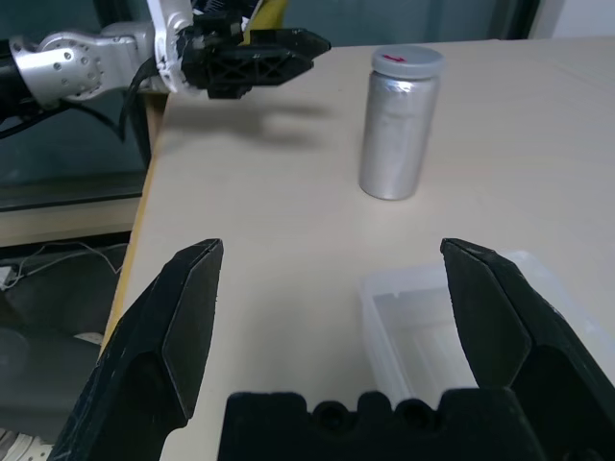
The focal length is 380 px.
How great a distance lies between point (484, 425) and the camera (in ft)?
0.186

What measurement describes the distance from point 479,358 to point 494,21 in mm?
1809

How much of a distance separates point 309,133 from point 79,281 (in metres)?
1.137

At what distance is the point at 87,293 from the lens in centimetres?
120.9

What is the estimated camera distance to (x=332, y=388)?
18.6 centimetres

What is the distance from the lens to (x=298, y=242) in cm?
27.9

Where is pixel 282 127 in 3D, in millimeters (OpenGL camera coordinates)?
(-24, 124, -454)

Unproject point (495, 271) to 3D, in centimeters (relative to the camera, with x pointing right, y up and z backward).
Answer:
(5.0, -1.0, -9.6)

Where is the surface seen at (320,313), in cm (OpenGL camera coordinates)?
(1.1, -4.9, -22.5)

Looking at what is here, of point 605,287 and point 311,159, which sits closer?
point 605,287

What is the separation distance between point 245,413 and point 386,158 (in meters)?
0.270

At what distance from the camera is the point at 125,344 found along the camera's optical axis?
0.074m

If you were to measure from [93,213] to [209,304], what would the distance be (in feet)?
4.744

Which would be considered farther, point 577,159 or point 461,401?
point 577,159

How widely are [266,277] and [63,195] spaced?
1398 mm

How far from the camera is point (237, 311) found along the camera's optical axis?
223mm

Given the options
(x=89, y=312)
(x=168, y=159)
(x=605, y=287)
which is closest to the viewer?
(x=605, y=287)

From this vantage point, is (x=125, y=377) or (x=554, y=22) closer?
(x=125, y=377)

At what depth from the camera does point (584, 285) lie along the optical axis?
24.7 centimetres

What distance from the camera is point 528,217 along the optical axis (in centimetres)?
31.3

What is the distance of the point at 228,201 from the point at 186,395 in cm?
24.8

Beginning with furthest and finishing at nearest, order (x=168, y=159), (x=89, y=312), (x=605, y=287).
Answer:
(x=89, y=312), (x=168, y=159), (x=605, y=287)

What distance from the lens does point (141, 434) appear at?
72mm
